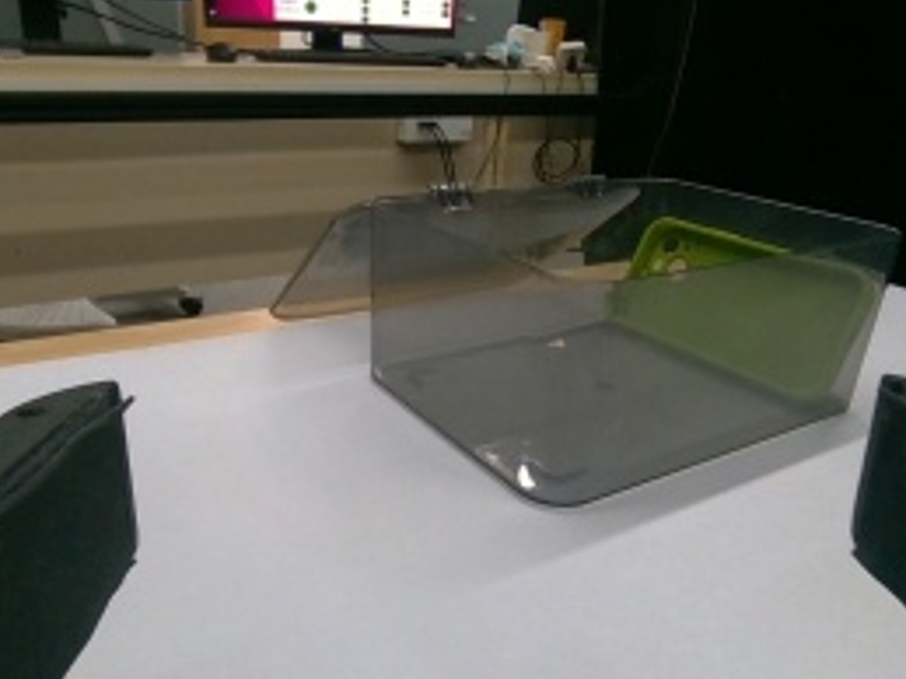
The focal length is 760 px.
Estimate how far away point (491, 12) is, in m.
2.60
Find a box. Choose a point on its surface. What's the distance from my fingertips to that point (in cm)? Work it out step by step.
Where the fingertips would meet: pixel (478, 411), depth ≈ 11.4 cm
Box: pixel (620, 320), depth ≈ 28.4 cm
Forward = object depth − fingertip depth = 28.4 − 11.4 = 17.0 cm
Right of the fingertips ≈ 6.8 cm
Down from the fingertips ≈ -2.3 cm
Straight-line distance = √(forward² + right² + down²) = √(17.0² + 6.8² + (-2.3)²) = 18.5 cm
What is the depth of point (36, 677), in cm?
7.1
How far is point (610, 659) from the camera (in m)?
0.24
